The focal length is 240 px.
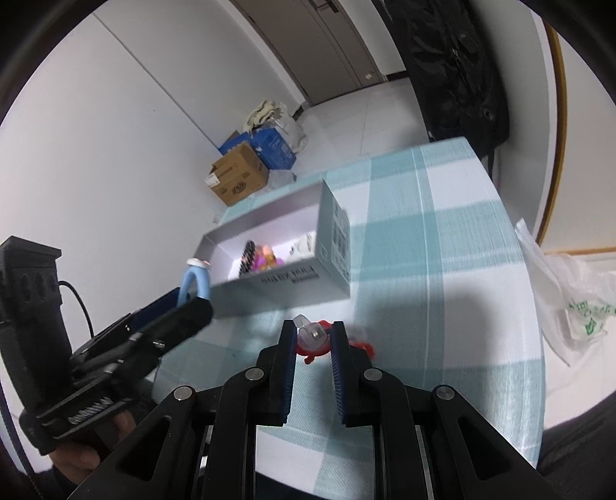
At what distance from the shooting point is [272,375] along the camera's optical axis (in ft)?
0.25

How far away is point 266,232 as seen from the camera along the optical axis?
0.918 ft

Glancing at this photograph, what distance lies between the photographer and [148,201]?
0.86 meters

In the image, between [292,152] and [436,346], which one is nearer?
[436,346]

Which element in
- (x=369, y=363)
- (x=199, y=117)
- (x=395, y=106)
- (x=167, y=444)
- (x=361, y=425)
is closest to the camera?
(x=167, y=444)

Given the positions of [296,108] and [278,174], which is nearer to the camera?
[278,174]

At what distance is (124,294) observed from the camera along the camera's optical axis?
0.75 meters

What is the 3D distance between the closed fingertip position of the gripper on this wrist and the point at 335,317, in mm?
72

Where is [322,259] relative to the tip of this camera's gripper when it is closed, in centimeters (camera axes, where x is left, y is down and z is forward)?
(-0.5, -4.2, 3.8)

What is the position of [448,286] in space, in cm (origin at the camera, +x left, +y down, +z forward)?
(-10.2, 1.5, 16.0)

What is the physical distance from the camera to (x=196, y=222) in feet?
3.60

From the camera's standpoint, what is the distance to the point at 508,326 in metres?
0.12

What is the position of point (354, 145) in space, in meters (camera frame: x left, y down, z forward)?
(-0.224, -0.690, 1.207)

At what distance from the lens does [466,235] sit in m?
0.17

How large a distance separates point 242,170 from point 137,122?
640mm

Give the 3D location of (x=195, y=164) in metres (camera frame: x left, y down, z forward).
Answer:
(0.644, -0.552, 1.081)

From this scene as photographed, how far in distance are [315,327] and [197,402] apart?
0.243ft

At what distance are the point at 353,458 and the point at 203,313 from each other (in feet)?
0.45

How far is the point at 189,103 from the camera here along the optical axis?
1010 millimetres

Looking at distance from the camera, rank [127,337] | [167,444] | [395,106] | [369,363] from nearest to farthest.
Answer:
[167,444] → [369,363] → [127,337] → [395,106]

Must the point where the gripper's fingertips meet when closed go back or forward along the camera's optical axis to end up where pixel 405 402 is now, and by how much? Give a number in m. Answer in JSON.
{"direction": "back", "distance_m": 0.068}

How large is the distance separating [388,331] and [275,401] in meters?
0.12

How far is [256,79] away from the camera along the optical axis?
1520 mm

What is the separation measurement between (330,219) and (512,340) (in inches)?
6.87

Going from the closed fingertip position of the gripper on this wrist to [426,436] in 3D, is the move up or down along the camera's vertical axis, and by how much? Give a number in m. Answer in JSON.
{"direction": "down", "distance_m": 0.019}

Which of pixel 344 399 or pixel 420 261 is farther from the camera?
pixel 420 261

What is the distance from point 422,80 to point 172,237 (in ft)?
3.68
